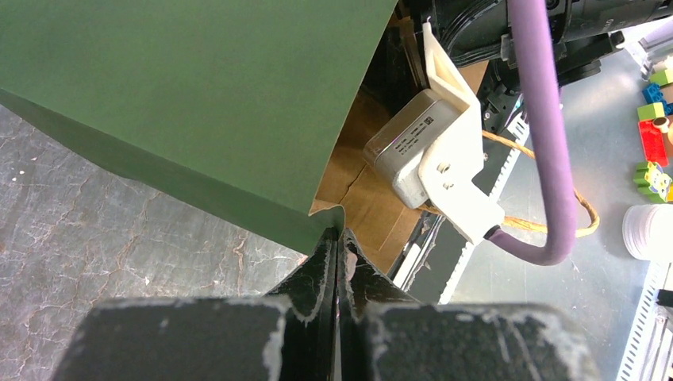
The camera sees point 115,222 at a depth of 30 centimeters.
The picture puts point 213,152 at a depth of 11 centimeters.
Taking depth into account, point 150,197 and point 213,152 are 24 centimeters apart.
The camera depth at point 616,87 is 59 centimeters.
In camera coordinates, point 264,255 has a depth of 34 centimeters.
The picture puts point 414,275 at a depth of 40 centimeters.
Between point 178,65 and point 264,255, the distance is 25 centimeters.
